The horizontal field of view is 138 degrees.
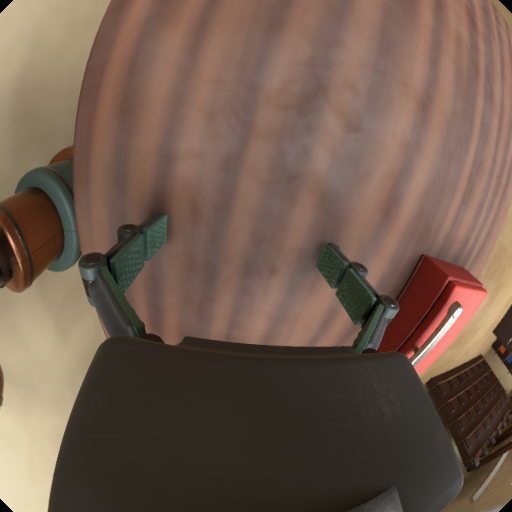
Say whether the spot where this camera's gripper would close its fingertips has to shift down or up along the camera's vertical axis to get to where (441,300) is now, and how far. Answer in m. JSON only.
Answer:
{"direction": "down", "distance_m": 0.058}

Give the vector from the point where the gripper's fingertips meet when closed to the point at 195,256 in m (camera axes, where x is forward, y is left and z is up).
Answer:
(0.005, 0.044, -0.013)

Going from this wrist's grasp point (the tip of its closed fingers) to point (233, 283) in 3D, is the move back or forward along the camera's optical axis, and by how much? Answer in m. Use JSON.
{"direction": "forward", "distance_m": 0.021}

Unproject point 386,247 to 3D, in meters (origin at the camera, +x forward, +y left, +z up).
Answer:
(0.184, -0.130, 0.008)

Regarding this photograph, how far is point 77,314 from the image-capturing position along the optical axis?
3.098 ft

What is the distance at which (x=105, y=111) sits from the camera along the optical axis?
10.6cm

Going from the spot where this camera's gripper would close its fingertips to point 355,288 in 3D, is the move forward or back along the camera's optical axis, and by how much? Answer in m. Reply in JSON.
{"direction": "back", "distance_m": 0.041}

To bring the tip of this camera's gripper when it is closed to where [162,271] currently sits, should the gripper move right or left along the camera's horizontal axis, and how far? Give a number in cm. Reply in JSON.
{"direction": "left", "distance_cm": 7.7}

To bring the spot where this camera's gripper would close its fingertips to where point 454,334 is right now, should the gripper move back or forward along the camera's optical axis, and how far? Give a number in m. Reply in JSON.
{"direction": "forward", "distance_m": 0.022}

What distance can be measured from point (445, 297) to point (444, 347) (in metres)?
0.139

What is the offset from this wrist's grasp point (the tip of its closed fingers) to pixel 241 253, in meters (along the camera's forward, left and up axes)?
(0.006, 0.005, -0.010)

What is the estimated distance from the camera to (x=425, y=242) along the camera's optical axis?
0.608 ft

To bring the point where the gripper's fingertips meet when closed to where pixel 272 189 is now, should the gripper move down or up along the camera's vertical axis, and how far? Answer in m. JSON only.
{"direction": "up", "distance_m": 0.037}

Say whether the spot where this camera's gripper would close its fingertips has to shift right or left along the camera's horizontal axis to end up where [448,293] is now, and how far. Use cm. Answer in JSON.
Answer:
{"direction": "right", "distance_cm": 20.0}

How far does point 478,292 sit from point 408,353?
120mm

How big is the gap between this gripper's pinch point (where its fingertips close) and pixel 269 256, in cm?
2.5

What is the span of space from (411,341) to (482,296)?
13.0cm

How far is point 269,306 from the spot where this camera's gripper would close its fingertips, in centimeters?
7.7

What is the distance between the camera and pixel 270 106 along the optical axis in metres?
0.121

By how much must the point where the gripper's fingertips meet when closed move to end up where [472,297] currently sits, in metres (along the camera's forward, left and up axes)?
(-0.014, -0.266, -0.062)
